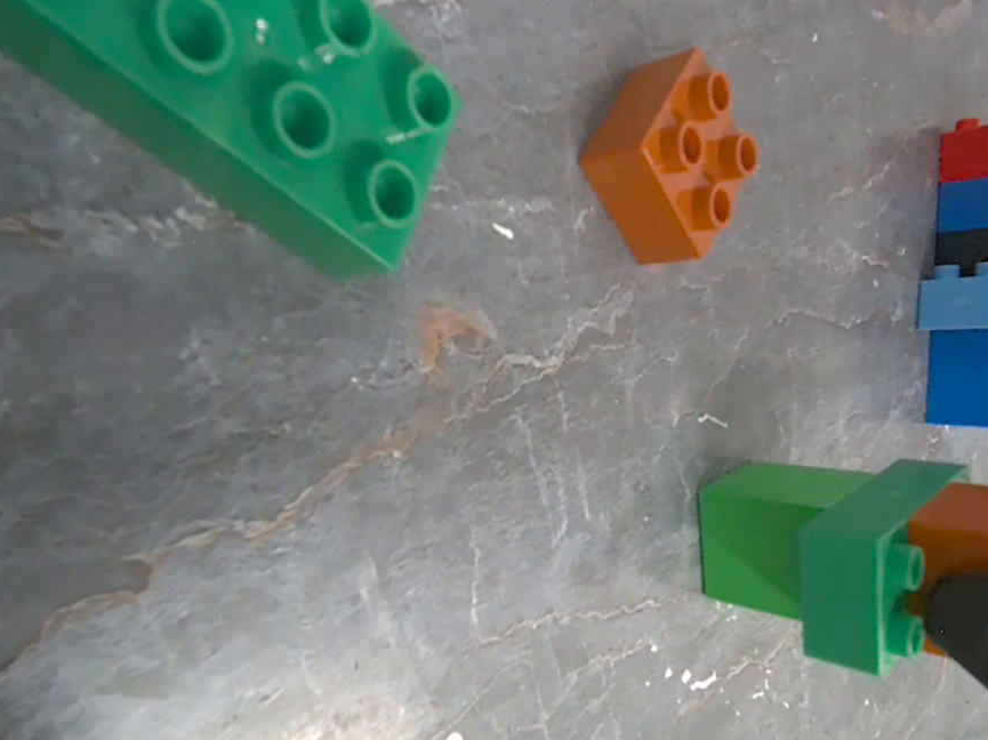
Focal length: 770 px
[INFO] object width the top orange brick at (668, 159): 0.04 m
